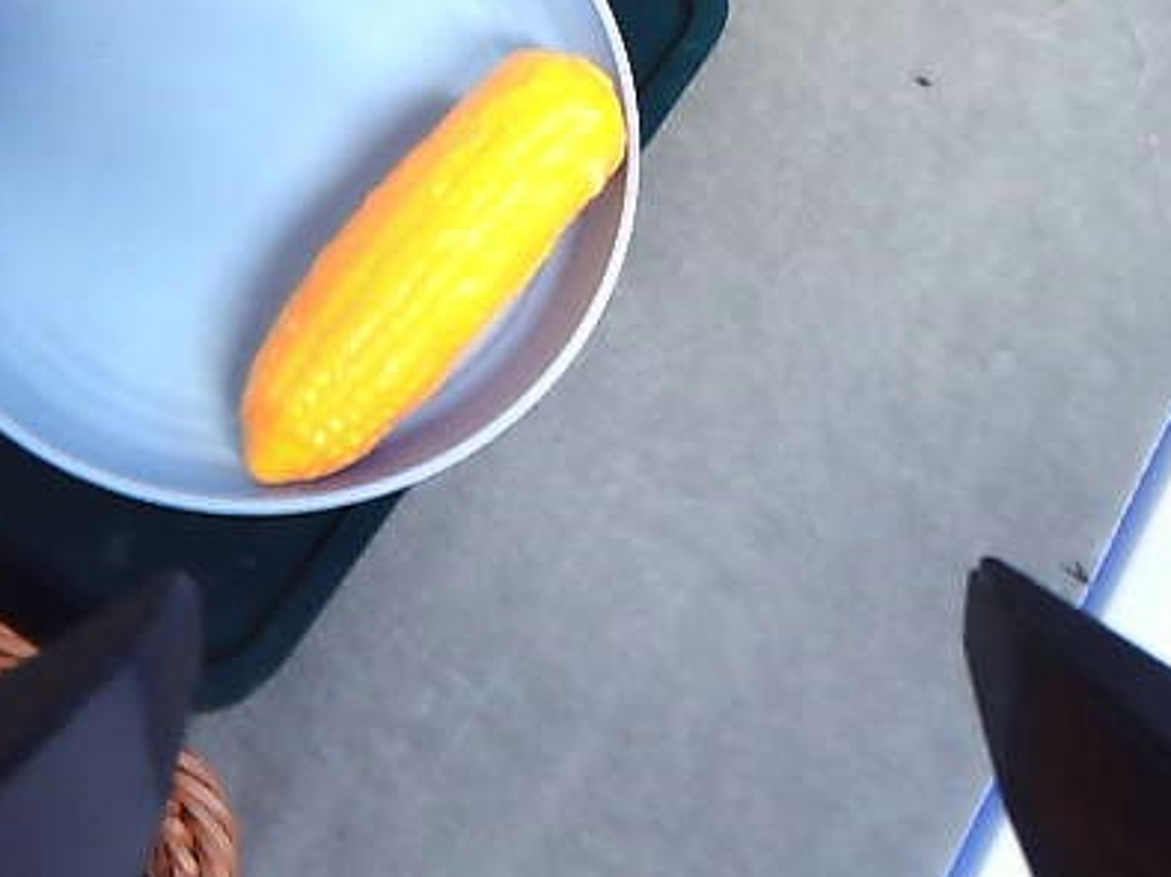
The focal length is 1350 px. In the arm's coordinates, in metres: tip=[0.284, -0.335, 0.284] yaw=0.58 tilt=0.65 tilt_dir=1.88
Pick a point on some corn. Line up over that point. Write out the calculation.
Corn: at (462, 224)
Where the gripper would land: (407, 631)
Offset right in the picture ≈ 0.007 m
Offset up in the picture ≈ 0.102 m
Picture right, in the arm's axes = (cos(yaw), sin(yaw)) = (cos(0.58), sin(0.58)) = (0.836, 0.548)
Picture up, in the arm's axes = (-sin(yaw), cos(yaw)) = (-0.548, 0.836)
Move = offset right × picture right + offset up × picture up = 0.007 × (0.836, 0.548) + 0.102 × (-0.548, 0.836) = (-0.050, 0.089) m
New position = tip + move = (0.284, -0.335) + (-0.050, 0.089) = (0.234, -0.246) m
Distance to move = √((-0.050)² + 0.089²) = 0.102 m
Already lined up (within 0.02 m)? 0.102 ≥ 0.02, so no
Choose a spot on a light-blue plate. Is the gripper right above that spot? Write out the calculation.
Light-blue plate: at (170, 22)
Where the gripper would land: (407, 631)
Offset right in the picture ≈ -0.073 m
Offset up in the picture ≈ 0.167 m
Picture right, in the arm's axes = (cos(yaw), sin(yaw)) = (cos(0.58), sin(0.58)) = (0.836, 0.548)
Picture up, in the arm's axes = (-sin(yaw), cos(yaw)) = (-0.548, 0.836)
Move = offset right × picture right + offset up × picture up = -0.073 × (0.836, 0.548) + 0.167 × (-0.548, 0.836) = (-0.153, 0.100) m
New position = tip + move = (0.284, -0.335) + (-0.153, 0.100) = (0.131, -0.235) m
Distance to move = √((-0.153)² + 0.100²) = 0.183 m
Lined up (within 0.02 m)? 0.183 ≥ 0.02, so no
